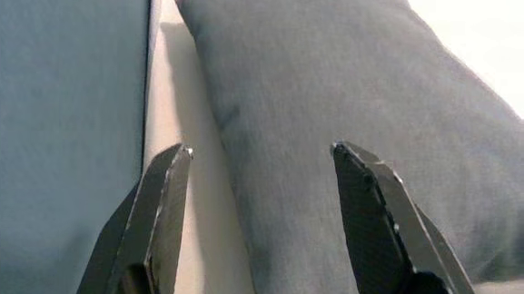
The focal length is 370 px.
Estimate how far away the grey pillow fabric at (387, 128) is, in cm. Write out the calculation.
Real span ≈ 19.9 cm
Opposite edges: (229, 167), (502, 101)
Span in the image = √((502 − 229)² + (167 − 101)²) = 281 px
Depth = focal length × real span / span in the image = 370 × 19.9 / 281 = 26.2 cm
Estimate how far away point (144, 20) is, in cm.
42.5
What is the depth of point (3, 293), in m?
0.127
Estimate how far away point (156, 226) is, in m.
0.075
